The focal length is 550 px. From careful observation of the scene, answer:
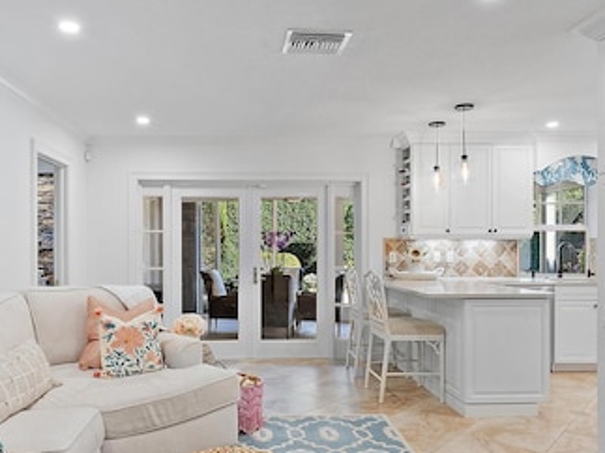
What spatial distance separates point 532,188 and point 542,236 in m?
0.63

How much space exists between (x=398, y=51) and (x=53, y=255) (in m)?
3.49

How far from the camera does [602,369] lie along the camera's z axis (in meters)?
2.87

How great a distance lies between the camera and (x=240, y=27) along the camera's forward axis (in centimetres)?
293

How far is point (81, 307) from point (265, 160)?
2.85 meters

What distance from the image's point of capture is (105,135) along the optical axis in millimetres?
5515

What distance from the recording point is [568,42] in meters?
3.35

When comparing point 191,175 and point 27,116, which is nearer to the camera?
point 27,116

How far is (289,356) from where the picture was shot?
5.99 metres

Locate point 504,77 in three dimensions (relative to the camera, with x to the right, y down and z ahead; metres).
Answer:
(1.35, -1.00, 3.99)

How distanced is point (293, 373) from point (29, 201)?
2856mm

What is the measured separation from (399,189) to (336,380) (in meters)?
2.12

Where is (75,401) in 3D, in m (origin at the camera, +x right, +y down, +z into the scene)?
(-1.12, 0.86, 2.58)

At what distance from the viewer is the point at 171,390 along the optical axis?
2.83 m

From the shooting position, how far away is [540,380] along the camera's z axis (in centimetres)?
414

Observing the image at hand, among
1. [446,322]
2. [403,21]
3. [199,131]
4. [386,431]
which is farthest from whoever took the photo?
[199,131]

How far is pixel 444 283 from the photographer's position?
17.3 feet

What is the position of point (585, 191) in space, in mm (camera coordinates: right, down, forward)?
(2869, -334, 6023)

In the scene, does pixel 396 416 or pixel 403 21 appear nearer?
pixel 403 21

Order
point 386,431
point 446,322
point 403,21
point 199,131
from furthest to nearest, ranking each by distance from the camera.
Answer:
point 199,131, point 446,322, point 386,431, point 403,21

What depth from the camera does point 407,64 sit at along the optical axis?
143 inches

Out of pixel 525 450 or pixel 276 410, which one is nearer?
pixel 525 450

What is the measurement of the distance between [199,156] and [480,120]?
2.72 meters
